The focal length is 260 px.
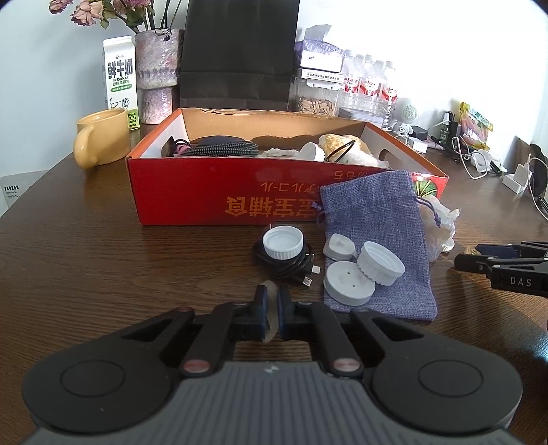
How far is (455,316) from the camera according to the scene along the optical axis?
0.568 feet

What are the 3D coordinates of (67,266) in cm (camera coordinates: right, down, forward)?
(-18.8, 3.5, 17.7)

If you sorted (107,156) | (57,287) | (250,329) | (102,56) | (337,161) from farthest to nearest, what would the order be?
(102,56), (107,156), (337,161), (57,287), (250,329)

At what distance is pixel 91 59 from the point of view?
48.5 centimetres

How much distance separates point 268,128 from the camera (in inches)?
16.05

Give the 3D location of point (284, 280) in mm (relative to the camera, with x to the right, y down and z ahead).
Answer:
(9, 40, 193)

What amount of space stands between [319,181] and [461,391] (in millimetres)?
200

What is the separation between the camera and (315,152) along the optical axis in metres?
0.315

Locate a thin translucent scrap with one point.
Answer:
(271, 316)

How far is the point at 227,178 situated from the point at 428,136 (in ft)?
2.642

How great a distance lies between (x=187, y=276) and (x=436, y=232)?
222 mm

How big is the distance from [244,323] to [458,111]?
39.14 inches

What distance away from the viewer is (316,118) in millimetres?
407

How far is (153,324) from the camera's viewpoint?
0.080 m

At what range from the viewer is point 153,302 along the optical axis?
16.6cm

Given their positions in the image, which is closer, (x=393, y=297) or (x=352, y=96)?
(x=393, y=297)

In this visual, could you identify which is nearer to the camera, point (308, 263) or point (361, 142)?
point (308, 263)

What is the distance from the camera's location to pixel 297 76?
502mm
